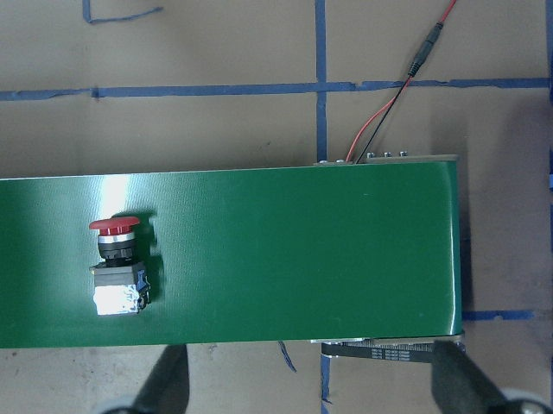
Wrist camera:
> how far is the red-capped button off the gripper centerline, left or right? Tell me briefly.
It's 5.9 inches left.
> how far in front of the tool tip is the red-capped button, along the approach
Tell me briefly.
About 7.0 inches, forward only.
